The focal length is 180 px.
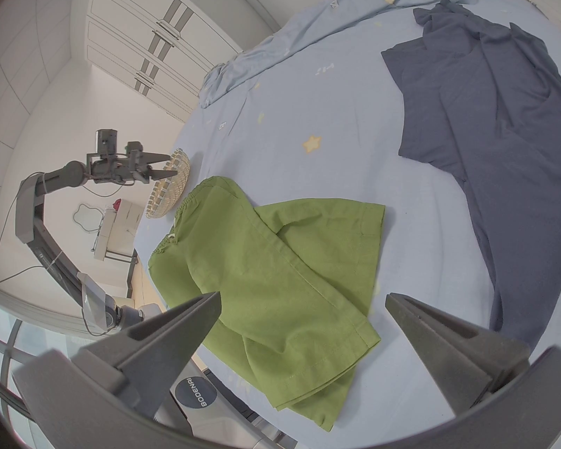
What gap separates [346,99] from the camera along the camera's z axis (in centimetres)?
25.9

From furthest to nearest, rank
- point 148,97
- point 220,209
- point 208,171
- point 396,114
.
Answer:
point 148,97 → point 208,171 → point 220,209 → point 396,114

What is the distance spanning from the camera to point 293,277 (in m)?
0.215

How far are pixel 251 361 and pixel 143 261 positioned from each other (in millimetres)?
787

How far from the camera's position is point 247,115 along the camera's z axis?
47.2 cm

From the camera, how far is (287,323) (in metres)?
0.200

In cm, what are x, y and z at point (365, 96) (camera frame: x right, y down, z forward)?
(13.6, -20.9, 23.4)

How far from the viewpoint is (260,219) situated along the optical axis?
27.2 cm

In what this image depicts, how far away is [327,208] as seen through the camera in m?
0.207

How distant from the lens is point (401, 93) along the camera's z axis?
0.194m

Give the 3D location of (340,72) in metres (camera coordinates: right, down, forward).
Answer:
(0.120, -0.320, 0.291)

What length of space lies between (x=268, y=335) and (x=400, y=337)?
0.480 ft

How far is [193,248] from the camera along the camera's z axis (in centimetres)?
31.4

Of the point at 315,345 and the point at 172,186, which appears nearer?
the point at 315,345

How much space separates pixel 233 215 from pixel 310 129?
0.668 feet

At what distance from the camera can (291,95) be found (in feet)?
1.209

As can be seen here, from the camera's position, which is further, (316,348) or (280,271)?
(280,271)

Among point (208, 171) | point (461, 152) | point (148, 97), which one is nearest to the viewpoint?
point (461, 152)

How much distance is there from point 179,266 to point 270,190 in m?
0.250

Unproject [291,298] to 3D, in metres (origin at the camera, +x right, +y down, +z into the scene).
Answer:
(0.012, 0.086, 0.206)

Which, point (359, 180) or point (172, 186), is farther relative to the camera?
point (172, 186)

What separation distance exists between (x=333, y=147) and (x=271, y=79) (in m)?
0.438

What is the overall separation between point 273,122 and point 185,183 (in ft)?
1.220
